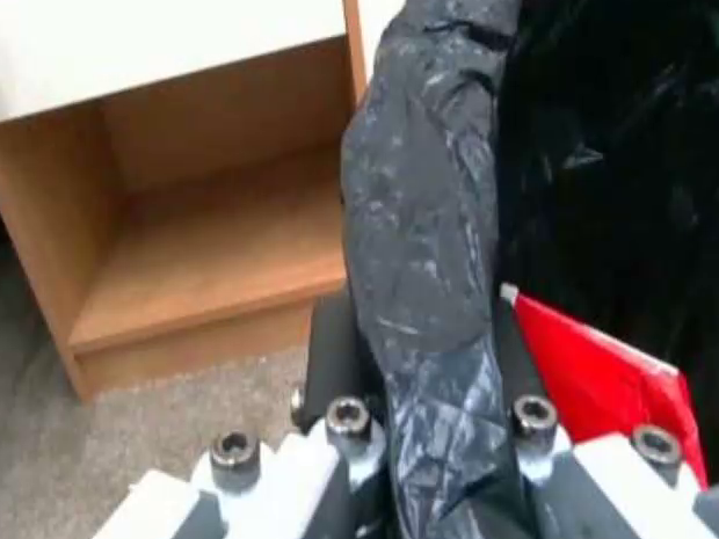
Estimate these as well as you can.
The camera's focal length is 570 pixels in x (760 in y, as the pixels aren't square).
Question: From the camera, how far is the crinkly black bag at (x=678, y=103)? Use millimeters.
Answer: about 190 mm

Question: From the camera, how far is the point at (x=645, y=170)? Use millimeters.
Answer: about 203 mm

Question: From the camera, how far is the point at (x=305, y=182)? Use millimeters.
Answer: about 814 mm

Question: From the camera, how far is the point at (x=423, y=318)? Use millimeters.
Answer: about 95 mm

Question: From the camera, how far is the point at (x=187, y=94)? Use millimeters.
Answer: about 833 mm

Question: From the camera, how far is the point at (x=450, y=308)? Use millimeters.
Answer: about 95 mm

